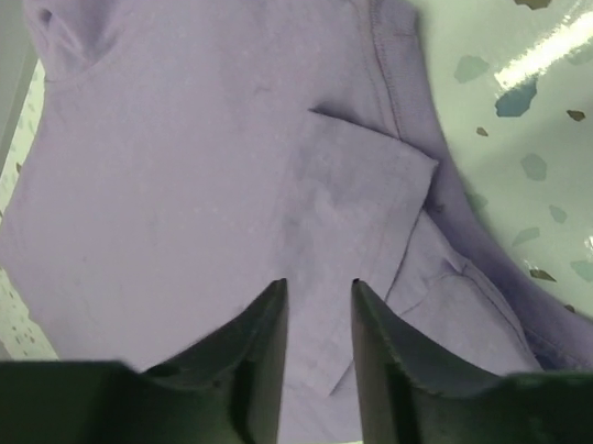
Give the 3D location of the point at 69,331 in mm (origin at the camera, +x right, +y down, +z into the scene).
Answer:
(-294, 143, 572)

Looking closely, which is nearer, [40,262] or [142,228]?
[142,228]

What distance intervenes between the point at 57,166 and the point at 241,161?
241mm

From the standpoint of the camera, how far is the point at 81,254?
1.502 ft

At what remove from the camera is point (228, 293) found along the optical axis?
32.7 centimetres

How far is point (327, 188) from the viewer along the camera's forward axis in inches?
9.28

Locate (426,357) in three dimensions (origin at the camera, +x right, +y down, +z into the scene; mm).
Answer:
(24, 25, 78)

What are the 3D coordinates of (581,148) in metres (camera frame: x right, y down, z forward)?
(0.107, -0.028, 0.156)

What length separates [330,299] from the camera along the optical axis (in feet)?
0.87

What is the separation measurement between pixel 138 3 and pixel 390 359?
27.6 cm

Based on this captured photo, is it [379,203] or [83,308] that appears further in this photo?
[83,308]

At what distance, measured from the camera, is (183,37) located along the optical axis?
0.26 metres

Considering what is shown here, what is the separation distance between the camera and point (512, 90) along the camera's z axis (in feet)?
0.54

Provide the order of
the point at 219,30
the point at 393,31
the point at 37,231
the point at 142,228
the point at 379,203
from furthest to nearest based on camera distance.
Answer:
the point at 37,231
the point at 142,228
the point at 219,30
the point at 379,203
the point at 393,31

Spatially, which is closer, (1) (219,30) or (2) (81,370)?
(2) (81,370)

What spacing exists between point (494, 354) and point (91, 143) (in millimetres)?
336

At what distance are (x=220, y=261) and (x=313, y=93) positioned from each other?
148 millimetres

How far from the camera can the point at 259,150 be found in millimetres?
256

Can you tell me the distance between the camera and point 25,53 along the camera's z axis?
377 mm

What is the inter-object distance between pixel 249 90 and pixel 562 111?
15.7 cm

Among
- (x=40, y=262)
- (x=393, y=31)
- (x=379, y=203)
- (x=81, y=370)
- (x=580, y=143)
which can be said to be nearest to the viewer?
(x=81, y=370)

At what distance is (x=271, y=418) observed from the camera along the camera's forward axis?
9.9cm

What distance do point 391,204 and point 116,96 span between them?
0.730 ft
